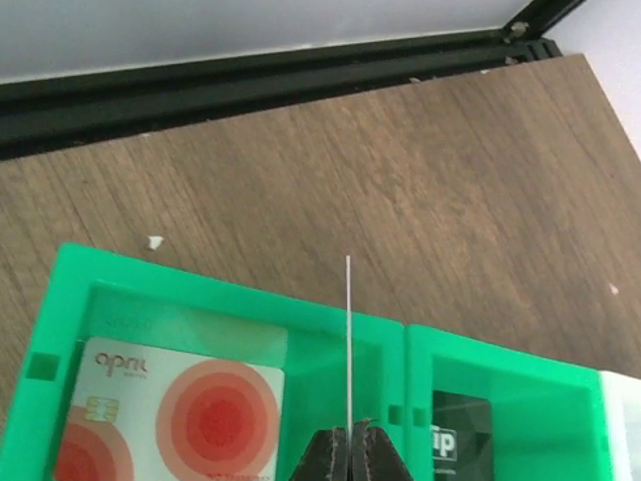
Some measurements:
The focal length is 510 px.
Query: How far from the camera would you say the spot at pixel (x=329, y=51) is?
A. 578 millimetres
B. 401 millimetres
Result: B. 401 millimetres
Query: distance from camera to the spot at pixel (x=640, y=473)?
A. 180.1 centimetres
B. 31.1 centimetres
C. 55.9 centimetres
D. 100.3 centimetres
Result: B. 31.1 centimetres
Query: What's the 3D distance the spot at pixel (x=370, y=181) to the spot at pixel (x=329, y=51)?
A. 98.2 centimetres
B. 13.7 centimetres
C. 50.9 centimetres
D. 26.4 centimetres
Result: B. 13.7 centimetres
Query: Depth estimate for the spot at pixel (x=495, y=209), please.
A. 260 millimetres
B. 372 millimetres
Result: B. 372 millimetres
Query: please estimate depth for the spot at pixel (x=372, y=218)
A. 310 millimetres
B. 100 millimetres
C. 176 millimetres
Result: A. 310 millimetres
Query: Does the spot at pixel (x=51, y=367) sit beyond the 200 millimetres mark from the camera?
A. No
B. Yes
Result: A. No
